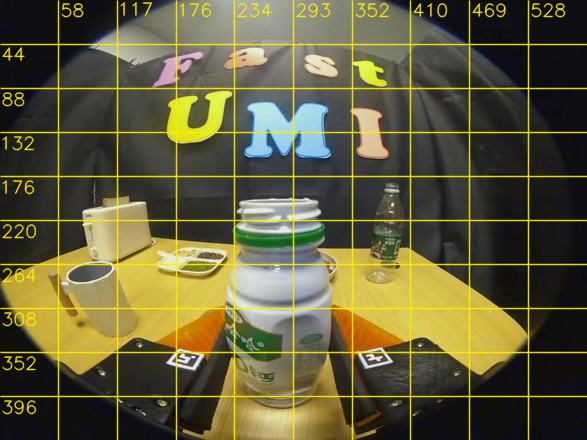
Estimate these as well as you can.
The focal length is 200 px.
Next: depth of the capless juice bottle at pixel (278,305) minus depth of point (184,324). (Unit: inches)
About -5.4 inches.
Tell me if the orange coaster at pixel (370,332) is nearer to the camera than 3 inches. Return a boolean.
False
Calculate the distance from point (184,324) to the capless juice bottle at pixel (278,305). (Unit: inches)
About 9.4 inches.
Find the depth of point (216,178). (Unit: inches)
About 30.5 inches.
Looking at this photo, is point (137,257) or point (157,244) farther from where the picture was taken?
Point (157,244).
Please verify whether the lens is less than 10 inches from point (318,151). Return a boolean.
False
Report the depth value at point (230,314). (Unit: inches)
About 3.4 inches.
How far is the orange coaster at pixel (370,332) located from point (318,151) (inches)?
About 30.6 inches.
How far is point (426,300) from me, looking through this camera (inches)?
About 11.5 inches.
